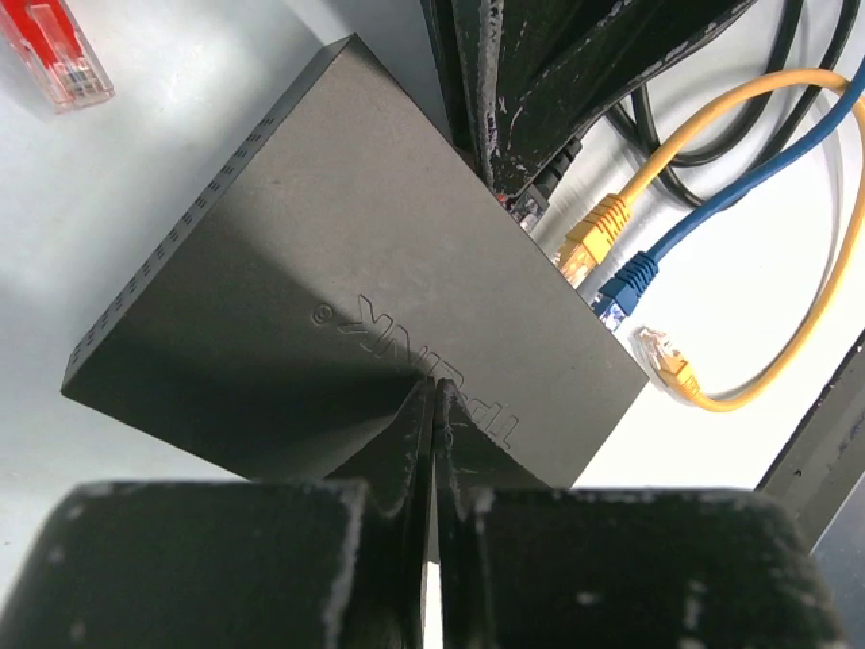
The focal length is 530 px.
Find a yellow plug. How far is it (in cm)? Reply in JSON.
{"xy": [589, 242], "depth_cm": 18.2}
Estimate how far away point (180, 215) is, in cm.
13.1
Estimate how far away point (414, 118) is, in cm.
12.8
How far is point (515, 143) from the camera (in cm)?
13.2
